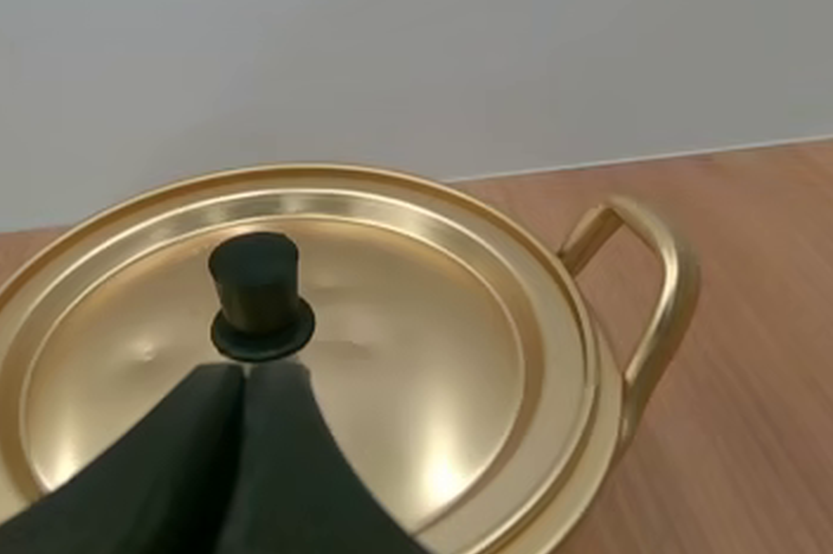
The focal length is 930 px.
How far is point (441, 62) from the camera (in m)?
0.418
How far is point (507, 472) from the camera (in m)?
0.200
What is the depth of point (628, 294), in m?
0.362
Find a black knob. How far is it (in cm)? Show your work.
Pixel: (259, 290)
Endpoints: (219, 299), (302, 296)
Apparent size = sqrt((302 - 219)^2 + (299 - 296)^2) = 83 px
Real size ≈ 2.1 cm
Distance from the camera = focal length * real size / apparent size = 930 * 2.1 / 83 = 23.5 cm
